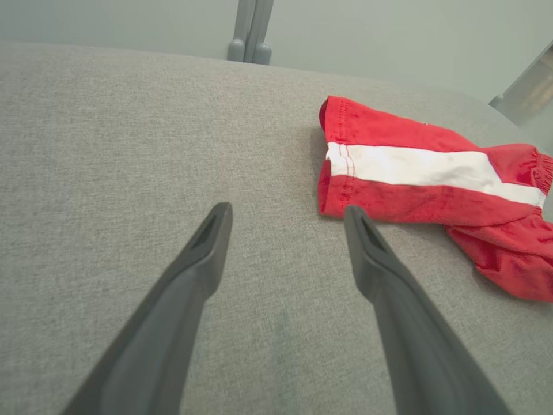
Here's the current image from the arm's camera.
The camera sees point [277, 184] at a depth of 8.7 in.
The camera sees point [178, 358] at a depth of 2.5 in.
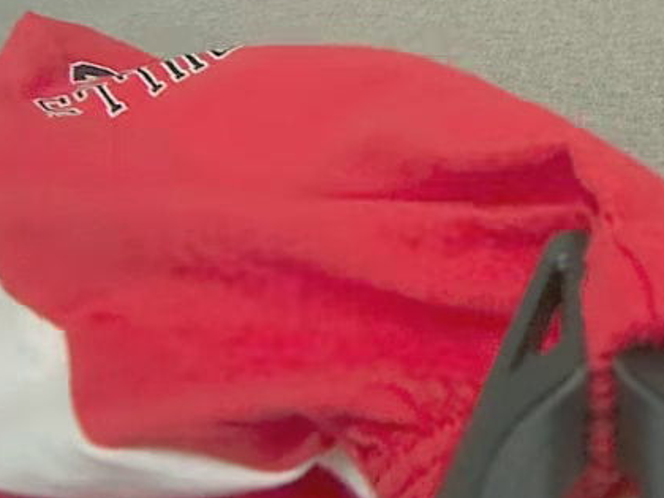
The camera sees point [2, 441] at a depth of 7.3 in.
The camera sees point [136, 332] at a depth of 7.3 in.
